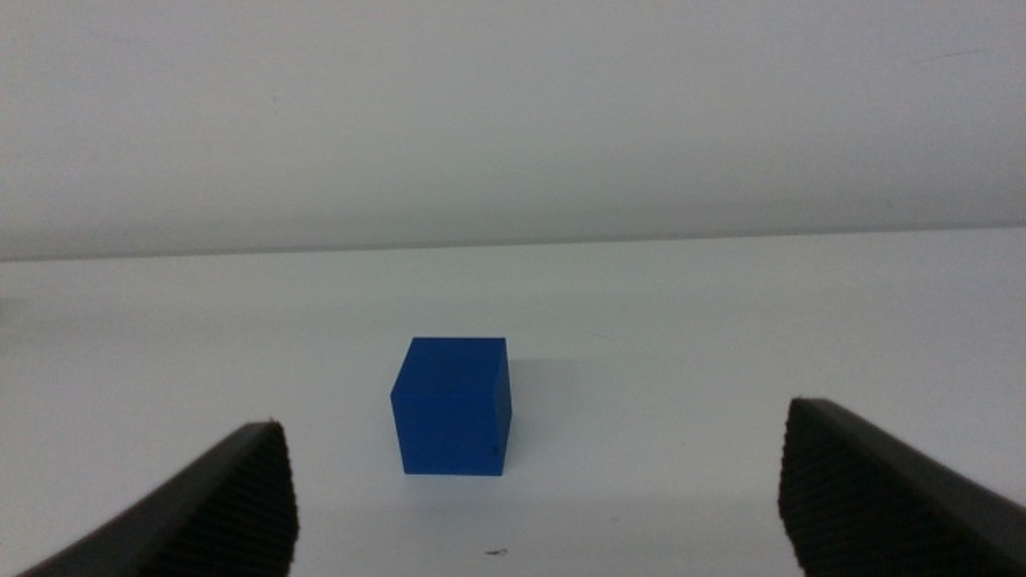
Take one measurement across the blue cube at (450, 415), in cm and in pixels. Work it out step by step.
Actual size ≈ 6.7 cm
Opposite edges: (450, 338), (450, 473)
Size in pixels = 473 − 338 = 135 px
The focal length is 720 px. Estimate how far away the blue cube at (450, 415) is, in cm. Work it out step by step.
Distance from the camera = focal length × actual size / size in pixels = 720 × 6.7 / 135 = 35.7 cm
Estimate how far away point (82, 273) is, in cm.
57.0
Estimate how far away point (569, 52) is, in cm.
57.6
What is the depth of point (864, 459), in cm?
9.3
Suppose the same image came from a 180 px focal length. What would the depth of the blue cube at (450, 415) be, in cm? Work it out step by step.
Distance from the camera = focal length × actual size / size in pixels = 180 × 6.7 / 135 = 8.9 cm
